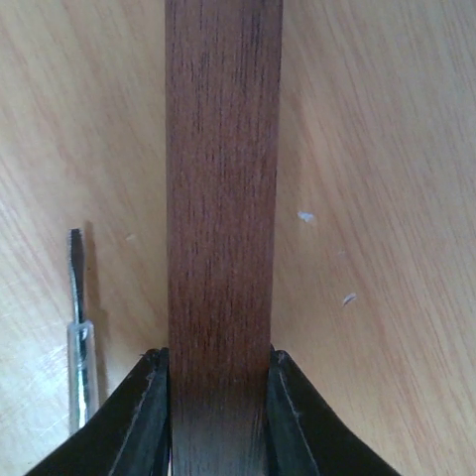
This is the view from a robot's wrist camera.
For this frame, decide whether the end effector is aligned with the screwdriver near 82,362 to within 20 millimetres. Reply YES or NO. NO
